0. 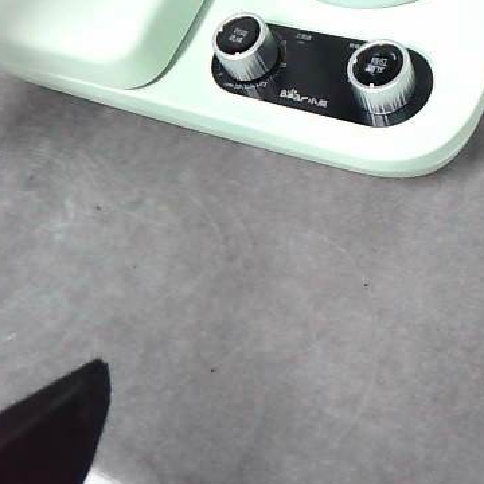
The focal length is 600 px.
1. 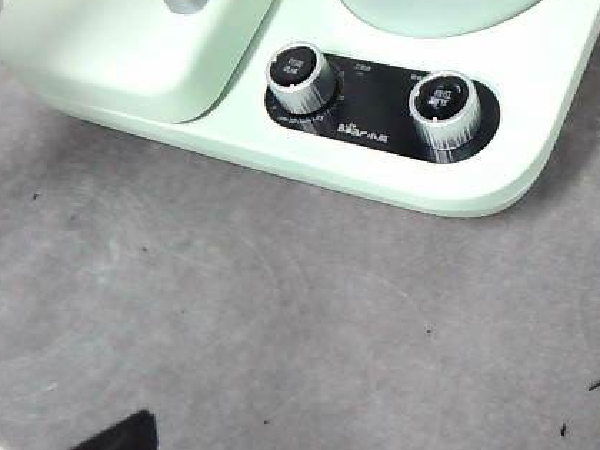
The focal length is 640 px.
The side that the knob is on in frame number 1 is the right.
